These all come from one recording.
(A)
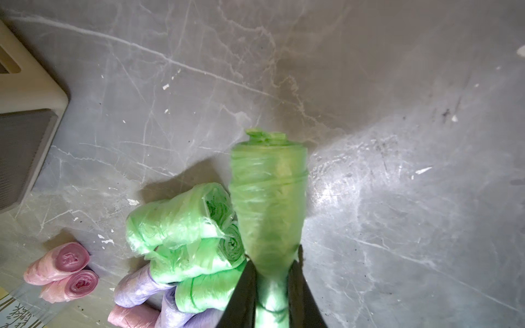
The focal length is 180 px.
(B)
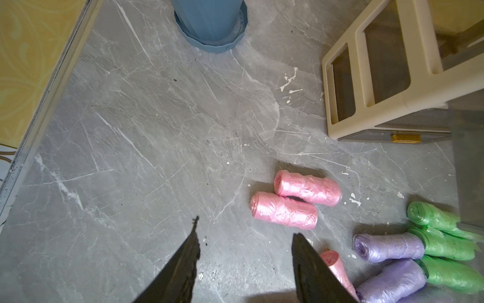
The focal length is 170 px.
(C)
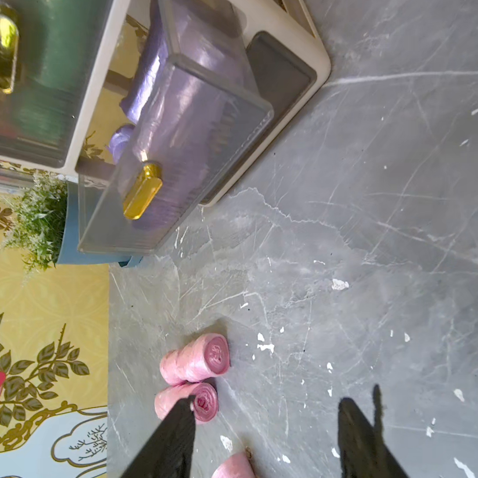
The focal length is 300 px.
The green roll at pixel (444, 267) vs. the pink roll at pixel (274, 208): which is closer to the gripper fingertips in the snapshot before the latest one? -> The pink roll
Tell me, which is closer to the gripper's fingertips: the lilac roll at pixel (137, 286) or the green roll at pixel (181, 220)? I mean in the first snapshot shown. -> The green roll
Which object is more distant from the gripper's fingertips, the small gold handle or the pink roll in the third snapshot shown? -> The pink roll
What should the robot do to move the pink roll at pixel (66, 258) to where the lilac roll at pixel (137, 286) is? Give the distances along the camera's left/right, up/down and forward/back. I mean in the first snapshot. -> 127 millimetres right, 10 millimetres down and 41 millimetres back
